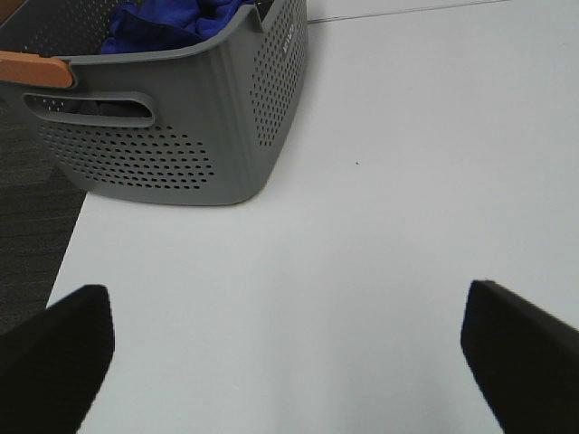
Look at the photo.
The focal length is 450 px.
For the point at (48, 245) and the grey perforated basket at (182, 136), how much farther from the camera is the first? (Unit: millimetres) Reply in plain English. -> Taking the grey perforated basket at (182, 136) as the reference, the point at (48, 245) is farther away by 974 mm.
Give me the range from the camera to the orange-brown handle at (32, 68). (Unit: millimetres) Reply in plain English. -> The depth of the orange-brown handle at (32, 68) is 341 mm.
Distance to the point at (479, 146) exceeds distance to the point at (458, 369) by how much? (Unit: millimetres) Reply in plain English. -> The point at (479, 146) is farther from the camera than the point at (458, 369) by 143 mm.
